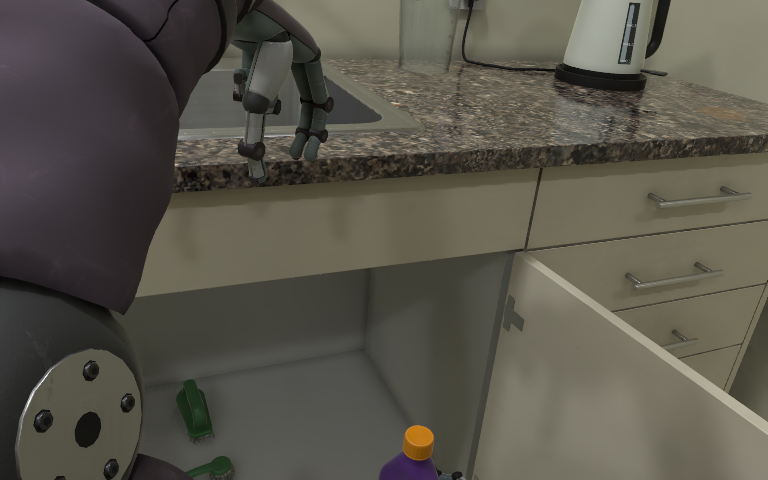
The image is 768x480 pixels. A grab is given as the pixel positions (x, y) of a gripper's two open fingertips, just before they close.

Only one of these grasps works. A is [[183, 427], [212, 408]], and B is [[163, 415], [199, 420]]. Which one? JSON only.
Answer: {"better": "A", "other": "finger_hits_object"}

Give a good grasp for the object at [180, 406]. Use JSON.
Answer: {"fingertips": [[177, 412], [212, 403]]}

